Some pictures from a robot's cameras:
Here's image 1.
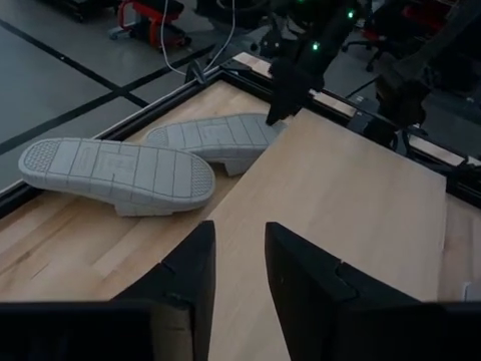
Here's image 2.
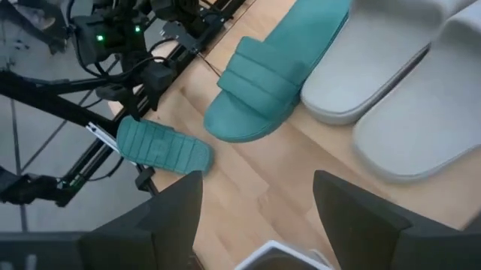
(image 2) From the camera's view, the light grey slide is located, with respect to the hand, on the right.
